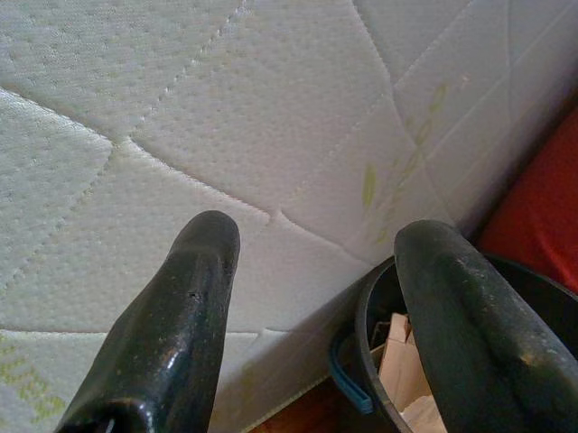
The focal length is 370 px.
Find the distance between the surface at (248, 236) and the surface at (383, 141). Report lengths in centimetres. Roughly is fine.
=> Around 11 cm
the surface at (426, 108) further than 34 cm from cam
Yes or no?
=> No
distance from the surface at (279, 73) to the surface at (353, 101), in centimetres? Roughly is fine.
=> Around 5 cm
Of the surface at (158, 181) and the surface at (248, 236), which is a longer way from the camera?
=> The surface at (248, 236)
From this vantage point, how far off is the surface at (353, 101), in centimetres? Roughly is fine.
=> Around 20 cm
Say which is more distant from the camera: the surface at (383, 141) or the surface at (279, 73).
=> The surface at (383, 141)
